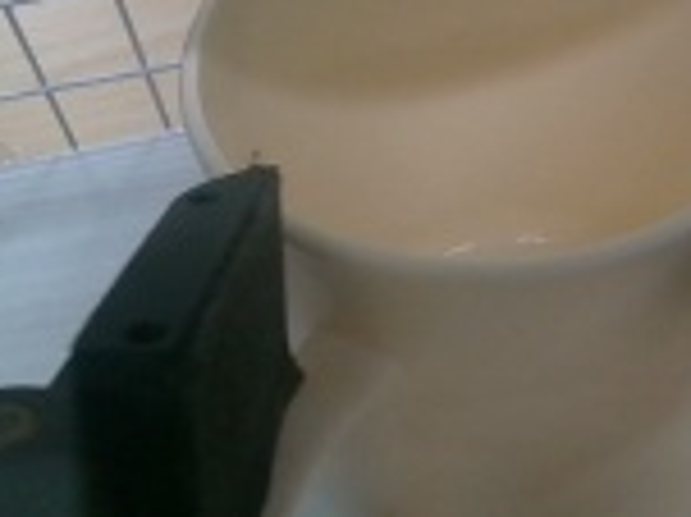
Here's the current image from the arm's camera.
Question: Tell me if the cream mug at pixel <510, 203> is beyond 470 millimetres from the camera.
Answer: No.

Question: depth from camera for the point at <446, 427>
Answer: 115 millimetres.

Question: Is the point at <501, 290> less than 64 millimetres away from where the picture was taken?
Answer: No.

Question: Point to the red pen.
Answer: Not found.

